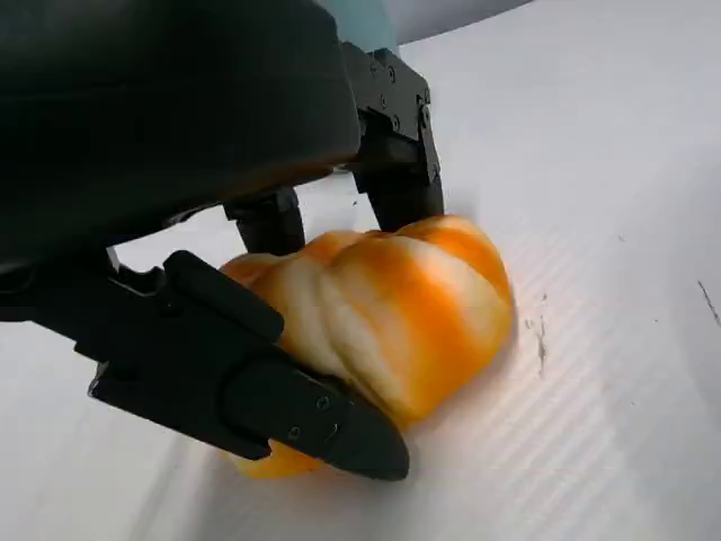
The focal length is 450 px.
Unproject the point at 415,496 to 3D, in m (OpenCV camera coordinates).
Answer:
(0.013, 0.061, 0.119)

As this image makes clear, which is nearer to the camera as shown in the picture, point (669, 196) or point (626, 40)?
point (669, 196)

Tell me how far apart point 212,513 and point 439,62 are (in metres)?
0.30

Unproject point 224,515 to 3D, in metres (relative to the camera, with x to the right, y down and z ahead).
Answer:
(-0.045, 0.077, 0.138)

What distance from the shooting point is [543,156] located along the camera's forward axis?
0.20 m

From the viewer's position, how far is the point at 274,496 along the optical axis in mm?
136

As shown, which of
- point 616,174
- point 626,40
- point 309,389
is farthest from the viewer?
point 626,40

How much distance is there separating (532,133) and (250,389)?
0.599 feet

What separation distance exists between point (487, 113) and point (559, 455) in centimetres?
18.6

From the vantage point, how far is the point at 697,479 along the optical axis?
0.317 ft

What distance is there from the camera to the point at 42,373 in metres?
0.24

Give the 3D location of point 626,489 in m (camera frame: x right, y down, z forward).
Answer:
(0.060, 0.050, 0.101)

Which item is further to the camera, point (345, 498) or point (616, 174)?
point (616, 174)

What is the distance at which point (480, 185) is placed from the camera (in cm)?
19.8

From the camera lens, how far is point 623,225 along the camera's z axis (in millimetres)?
152

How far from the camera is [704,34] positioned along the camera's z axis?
0.21 meters

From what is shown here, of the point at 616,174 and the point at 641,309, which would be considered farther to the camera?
the point at 616,174

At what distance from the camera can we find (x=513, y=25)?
0.31m

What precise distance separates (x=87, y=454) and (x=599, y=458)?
0.19 metres

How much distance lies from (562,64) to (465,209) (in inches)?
4.82

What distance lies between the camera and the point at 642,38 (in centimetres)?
23.1

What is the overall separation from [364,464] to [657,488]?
0.07 metres

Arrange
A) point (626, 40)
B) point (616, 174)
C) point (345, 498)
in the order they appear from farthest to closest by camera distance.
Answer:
point (626, 40)
point (616, 174)
point (345, 498)
